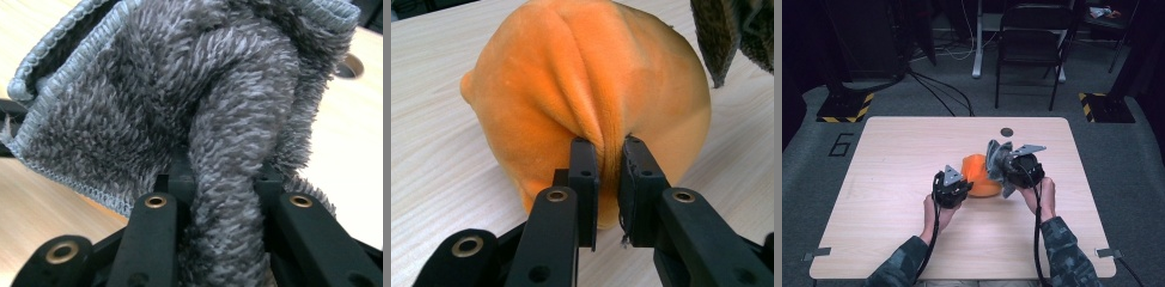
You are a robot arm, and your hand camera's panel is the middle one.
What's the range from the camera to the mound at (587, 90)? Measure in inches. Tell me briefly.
Relative to the camera, the mound at (587, 90) sits at a depth of 3.6 inches.
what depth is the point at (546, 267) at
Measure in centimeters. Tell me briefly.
From the lens, the point at (546, 267) is about 5.0 centimeters away.
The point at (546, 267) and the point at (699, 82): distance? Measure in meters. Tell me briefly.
The 3D distance between the point at (546, 267) and the point at (699, 82) comes to 0.115 meters.
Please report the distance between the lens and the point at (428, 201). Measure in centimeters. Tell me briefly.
In this image, the depth of the point at (428, 201) is roughly 17.6 centimeters.
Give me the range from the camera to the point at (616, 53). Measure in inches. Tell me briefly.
The camera is separated from the point at (616, 53) by 3.9 inches.
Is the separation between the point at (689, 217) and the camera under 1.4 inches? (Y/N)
N
